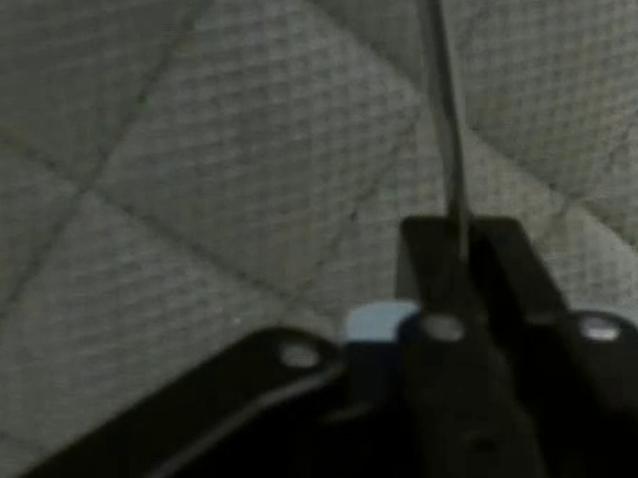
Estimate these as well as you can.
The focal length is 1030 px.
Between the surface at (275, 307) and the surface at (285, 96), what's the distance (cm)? 4.6
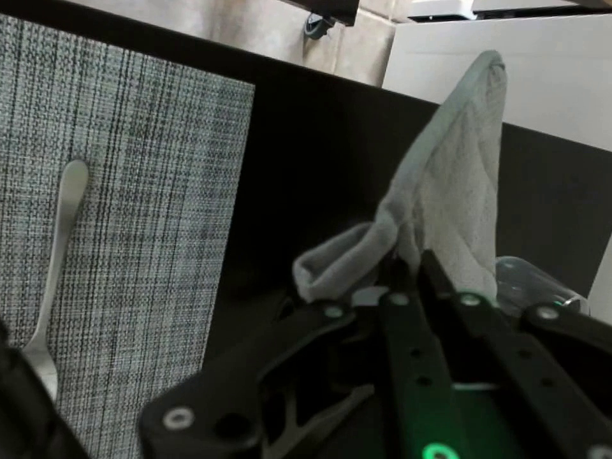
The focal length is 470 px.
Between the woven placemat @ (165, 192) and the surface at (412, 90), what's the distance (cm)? 97.2
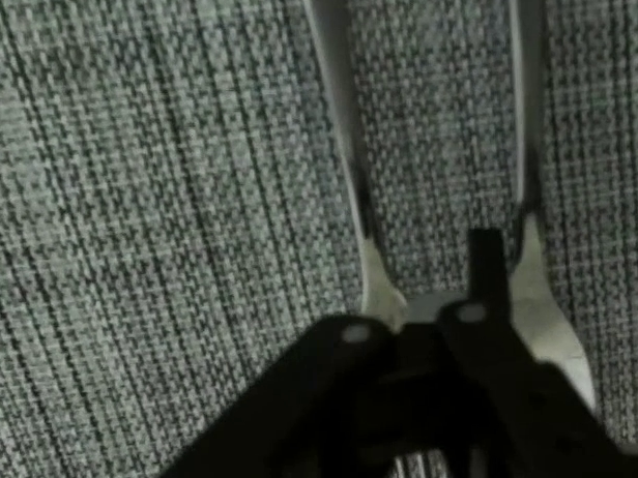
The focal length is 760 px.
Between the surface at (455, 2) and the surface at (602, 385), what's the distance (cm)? 10.3
